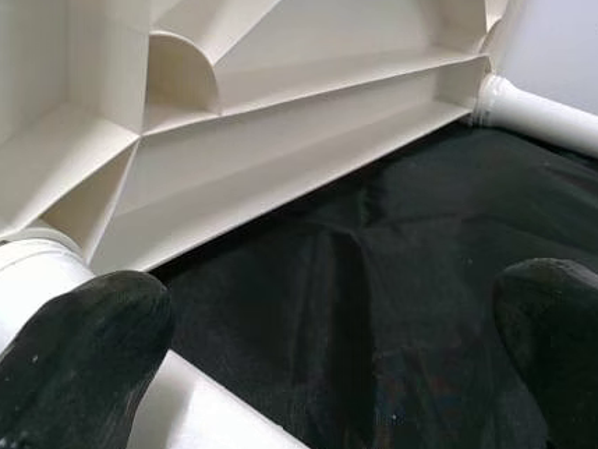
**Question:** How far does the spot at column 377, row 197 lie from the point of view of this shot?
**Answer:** Close to 0.354 metres.

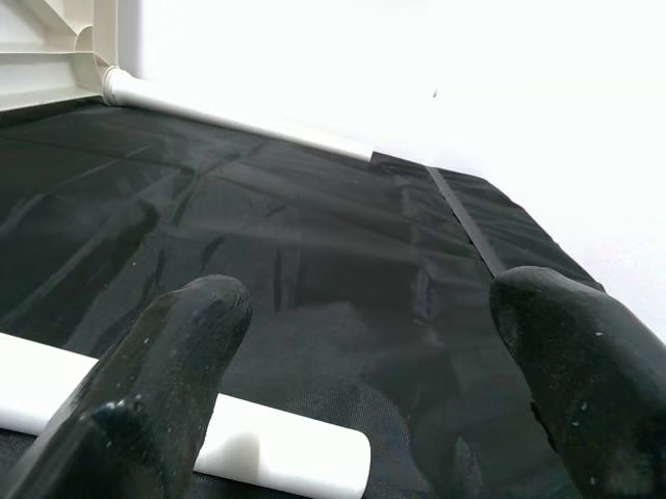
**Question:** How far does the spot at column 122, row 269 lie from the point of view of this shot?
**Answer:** Close to 0.259 metres.

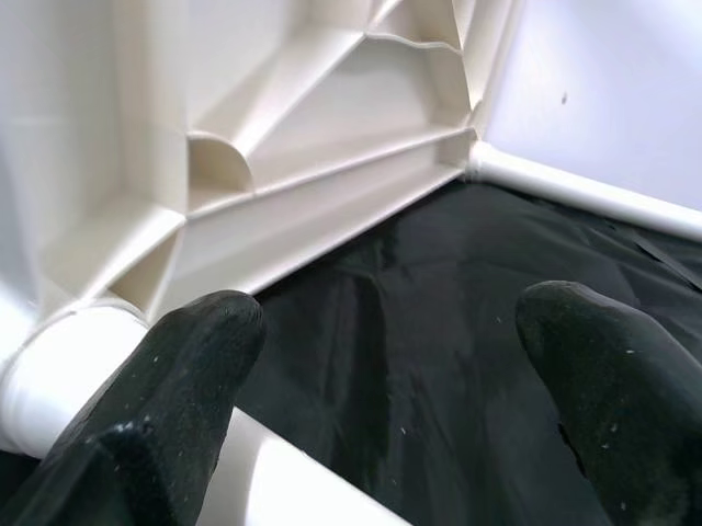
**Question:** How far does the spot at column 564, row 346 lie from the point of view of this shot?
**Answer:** Close to 0.082 metres.

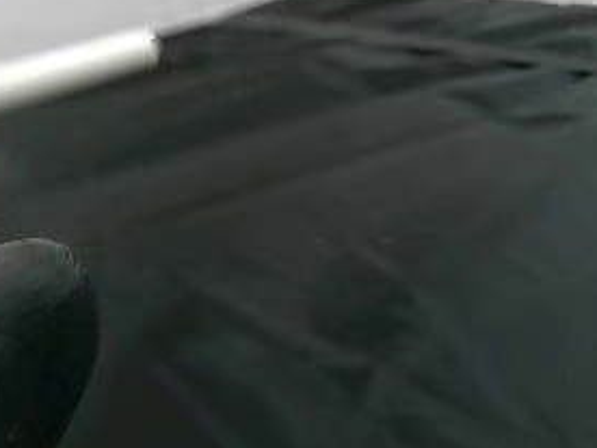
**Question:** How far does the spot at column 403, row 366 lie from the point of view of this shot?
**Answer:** Close to 0.257 metres.

